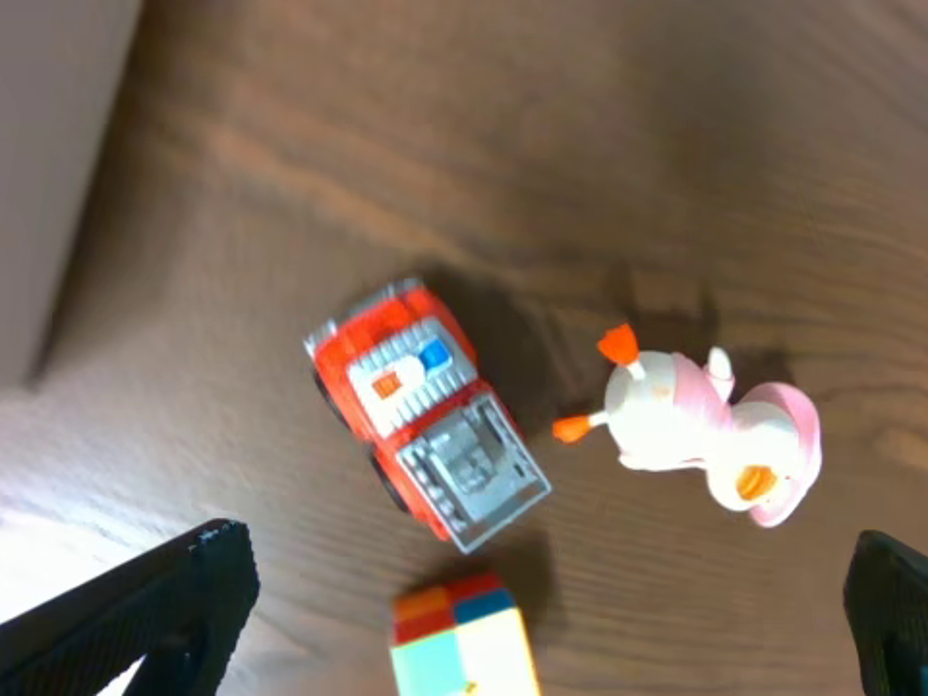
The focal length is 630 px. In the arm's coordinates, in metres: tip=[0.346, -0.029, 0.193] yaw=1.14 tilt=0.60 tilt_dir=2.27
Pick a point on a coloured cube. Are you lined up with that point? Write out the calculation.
Coloured cube: at (466, 638)
Going straight down, the gripper lands at: (441, 486)
Gap right in the picture: about 0.015 m
Gap up in the picture: about -0.062 m
Picture right, in the arm's axes = (cos(yaw), sin(yaw)) = (cos(1.14), sin(1.14)) = (0.418, 0.909)
Picture up, in the arm's axes = (-sin(yaw), cos(yaw)) = (-0.909, 0.418)
Move = gap right * picture right + gap up * picture up = 0.015 * (0.418, 0.909) + (-0.062) * (-0.909, 0.418) = (0.063, -0.012) m
Target = tip + move = (0.346, -0.029) + (0.063, -0.012) = (0.409, -0.041) m
Length of the move = sqrt(0.063^2 + (-0.012)^2) = 0.064 m
Lined up (within 0.02 m)? 0.064 >= 0.02, so no
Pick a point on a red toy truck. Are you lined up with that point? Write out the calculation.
Red toy truck: at (422, 406)
Going straight down, the gripper lands at: (441, 486)
Gap right in the picture: about -0.006 m
Gap up in the picture: about 0.027 m
Picture right, in the arm's axes = (cos(yaw), sin(yaw)) = (cos(1.14), sin(1.14)) = (0.418, 0.909)
Picture up, in the arm's axes = (-sin(yaw), cos(yaw)) = (-0.909, 0.418)
Move = gap right * picture right + gap up * picture up = -0.006 * (0.418, 0.909) + 0.027 * (-0.909, 0.418) = (-0.027, 0.006) m
Target = tip + move = (0.346, -0.029) + (-0.027, 0.006) = (0.319, -0.023) m
Length of the move = sqrt((-0.027)^2 + 0.006^2) = 0.028 m
Lined up (within 0.02 m)? 0.028 >= 0.02, so no
